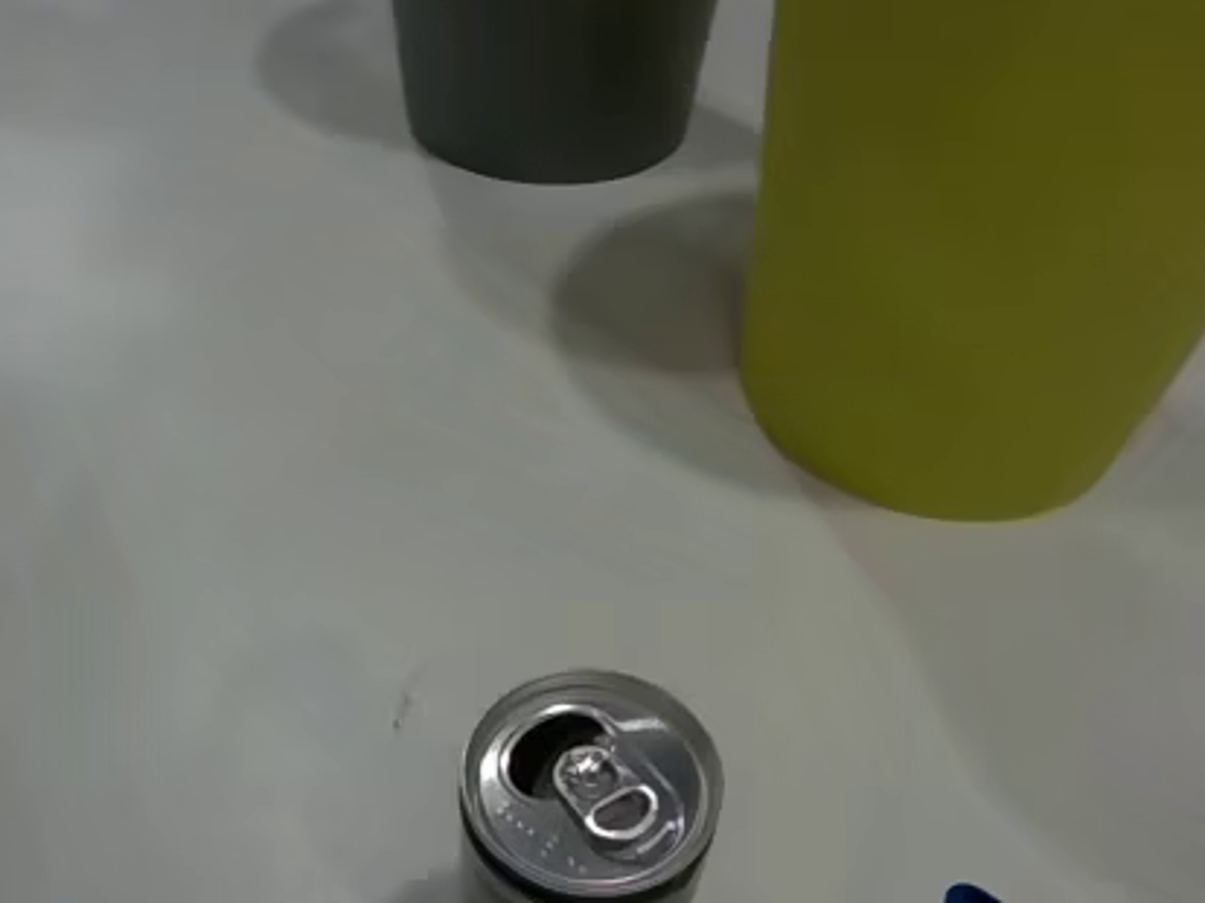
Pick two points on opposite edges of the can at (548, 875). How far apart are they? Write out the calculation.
Real span ≈ 4.7 cm
Edge pixels: (464, 875), (697, 875)
Apparent span = 697 − 464 = 233 px
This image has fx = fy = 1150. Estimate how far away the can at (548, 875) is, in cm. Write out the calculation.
Depth = focal length × real span / apparent span = 1150 × 4.7 / 233 = 23.2 cm
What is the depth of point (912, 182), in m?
0.34
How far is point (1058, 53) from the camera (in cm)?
28.7
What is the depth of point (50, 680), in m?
0.36
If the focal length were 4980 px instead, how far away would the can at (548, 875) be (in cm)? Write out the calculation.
Depth = focal length × real span / apparent span = 4980 × 4.7 / 233 = 100.5 cm
